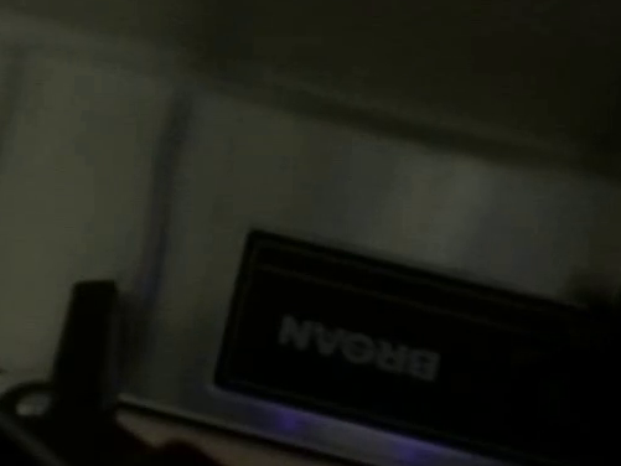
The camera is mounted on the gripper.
<question>Find the distance between the black panel at pixel [362, 345] and the camera. Report lengths in centimeters.</question>
<answer>17.5</answer>
<question>I'd like the distance from the camera to the surface at [41, 351]. Report lengths in centimeters.</question>
<answer>16.7</answer>
<question>What's the camera's distance to the surface at [562, 289] (centimeters)?</question>
<answer>18.1</answer>
<question>Estimate the distance that separates the black panel at pixel [362, 345] and the surface at [19, 208]. Report lengths in centimeters.</question>
<answer>7.0</answer>
<question>Is the surface at [102, 264] at less than 30 cm from the camera?</question>
<answer>Yes.</answer>
